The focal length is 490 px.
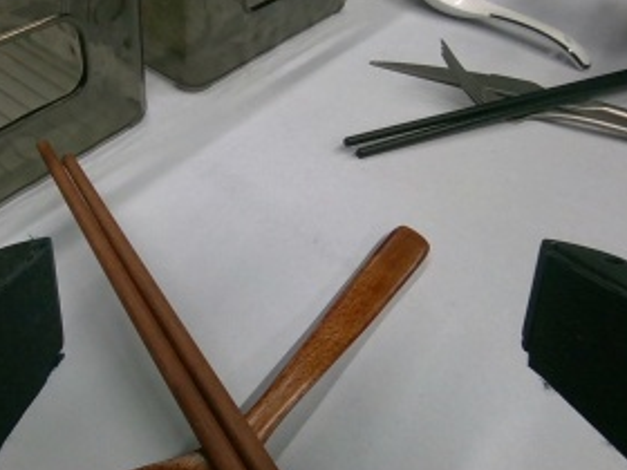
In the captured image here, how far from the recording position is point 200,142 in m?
0.217

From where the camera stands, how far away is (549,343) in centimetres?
8.8

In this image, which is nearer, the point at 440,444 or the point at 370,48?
the point at 440,444

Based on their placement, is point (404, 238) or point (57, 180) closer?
point (57, 180)

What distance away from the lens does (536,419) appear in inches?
6.53

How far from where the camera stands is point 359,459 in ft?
0.475

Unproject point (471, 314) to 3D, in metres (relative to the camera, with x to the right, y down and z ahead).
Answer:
(0.057, 0.029, 0.187)

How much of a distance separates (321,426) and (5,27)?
155mm

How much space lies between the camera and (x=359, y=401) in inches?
6.15

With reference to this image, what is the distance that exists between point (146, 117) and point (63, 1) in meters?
0.075

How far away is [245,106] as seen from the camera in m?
0.240

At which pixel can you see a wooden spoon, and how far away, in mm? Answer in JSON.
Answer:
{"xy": [345, 314], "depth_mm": 167}

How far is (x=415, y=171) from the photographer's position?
0.233 metres

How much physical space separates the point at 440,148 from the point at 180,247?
13.9cm

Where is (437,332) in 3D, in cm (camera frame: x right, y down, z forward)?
(4.3, 3.4, 17.9)

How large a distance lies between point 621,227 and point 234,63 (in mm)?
198

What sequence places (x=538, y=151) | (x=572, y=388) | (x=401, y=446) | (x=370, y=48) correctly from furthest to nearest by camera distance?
(x=370, y=48)
(x=538, y=151)
(x=401, y=446)
(x=572, y=388)

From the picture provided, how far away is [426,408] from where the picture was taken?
160 mm
